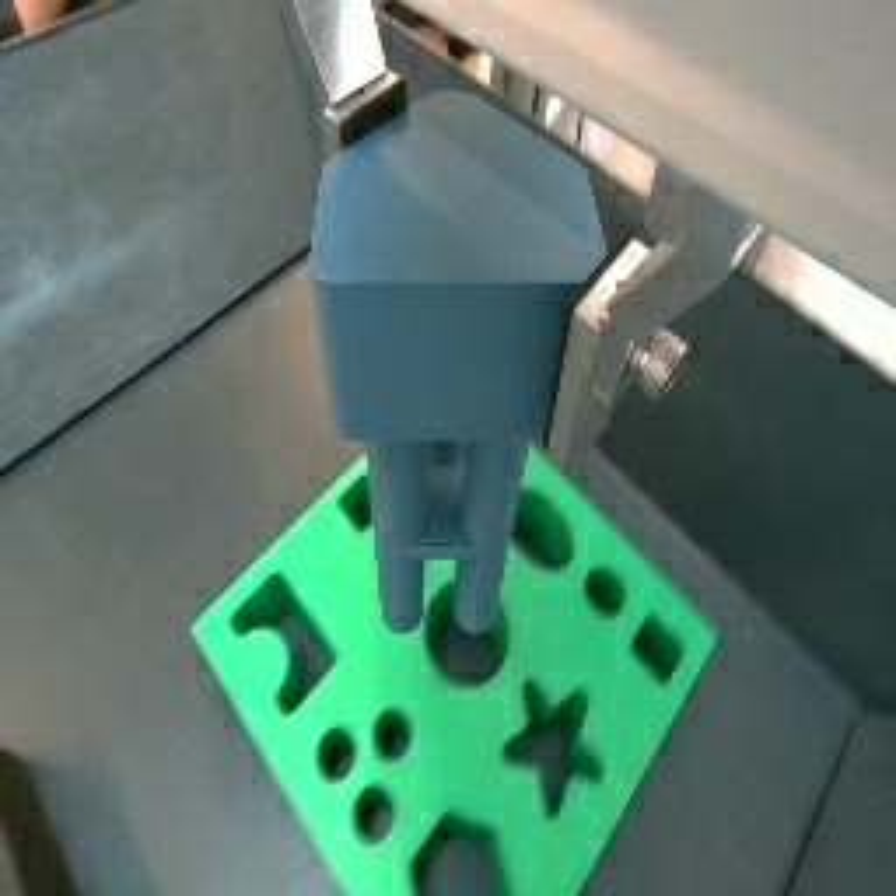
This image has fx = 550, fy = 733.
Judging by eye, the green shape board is 0.31 m from the camera.
